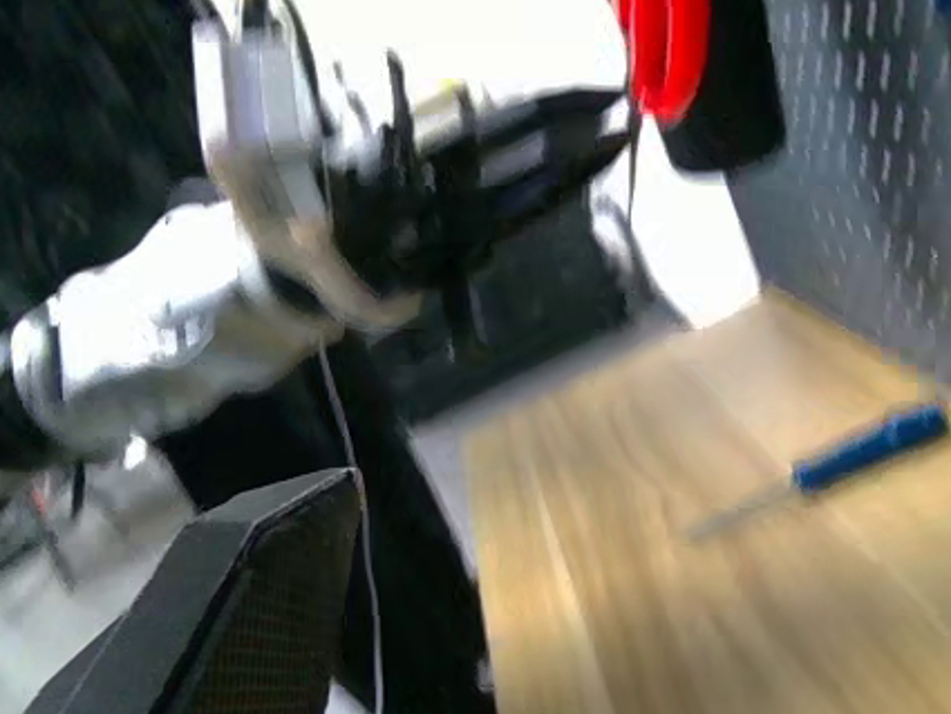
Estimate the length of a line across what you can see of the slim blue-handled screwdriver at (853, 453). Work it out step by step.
Actual size ≈ 14.9 cm
Edge pixels: (689, 528), (946, 412)
Size in the image = √((946 - 689)² + (528 - 412)²) = 282 px
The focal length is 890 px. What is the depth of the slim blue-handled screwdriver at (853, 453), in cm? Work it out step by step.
Depth = focal length · actual size / size in the image = 890 · 14.9 / 282 = 47.0 cm
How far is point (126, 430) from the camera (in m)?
0.425
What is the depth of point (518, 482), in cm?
62.9
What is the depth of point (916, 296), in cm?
48.9
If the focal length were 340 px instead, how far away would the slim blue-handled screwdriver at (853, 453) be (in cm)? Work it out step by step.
Depth = focal length · actual size / size in the image = 340 · 14.9 / 282 = 18.0 cm
